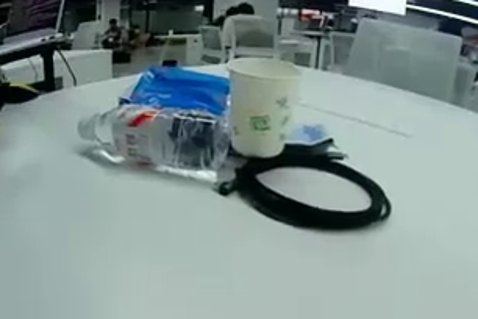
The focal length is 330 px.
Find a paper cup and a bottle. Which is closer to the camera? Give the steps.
Paper cup: at (261, 82), depth ≈ 27.0 cm
Bottle: at (172, 139), depth ≈ 30.0 cm
Depths: 27.0 < 30.0
Closer to the camera: paper cup
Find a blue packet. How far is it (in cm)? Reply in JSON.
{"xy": [164, 88], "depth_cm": 37.9}
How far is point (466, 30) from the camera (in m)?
3.675
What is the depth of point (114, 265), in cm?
20.1
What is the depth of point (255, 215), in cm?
26.7
